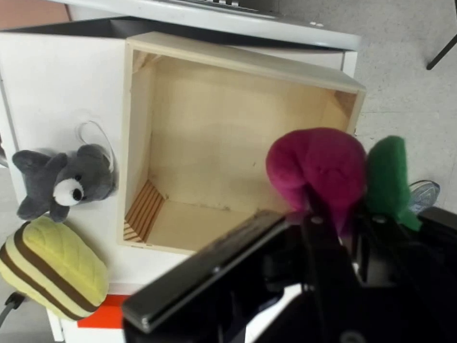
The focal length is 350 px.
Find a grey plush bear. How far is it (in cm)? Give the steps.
Position in the image: (67, 180)
Edge pixels: (61, 153), (67, 215)
Apparent span = √((67 - 61)² + (215 - 153)²) = 62 px
True span ≈ 4.4 cm
Distance = focal length · true span / apparent span = 350 · 4.4 / 62 = 24.8 cm
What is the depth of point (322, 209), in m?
0.139
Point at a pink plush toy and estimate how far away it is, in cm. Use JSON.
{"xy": [317, 156], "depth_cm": 15.1}
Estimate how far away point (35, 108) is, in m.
0.256
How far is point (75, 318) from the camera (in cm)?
27.0
